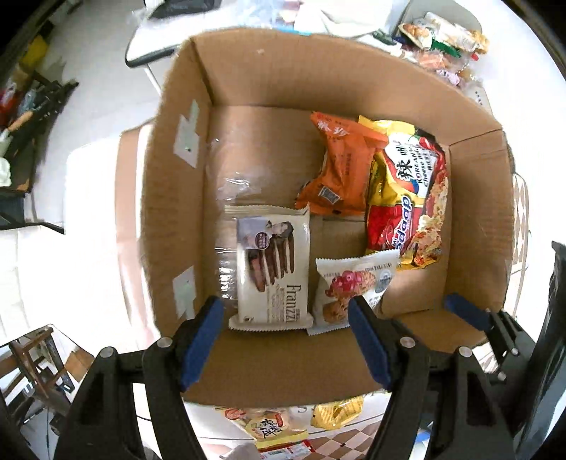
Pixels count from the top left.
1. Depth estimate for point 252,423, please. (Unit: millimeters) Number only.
210
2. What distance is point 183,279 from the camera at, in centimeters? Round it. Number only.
15
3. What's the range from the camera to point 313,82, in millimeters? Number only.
151
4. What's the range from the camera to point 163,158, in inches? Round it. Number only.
4
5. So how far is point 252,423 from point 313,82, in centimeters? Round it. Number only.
39
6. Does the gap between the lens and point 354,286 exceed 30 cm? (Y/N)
N
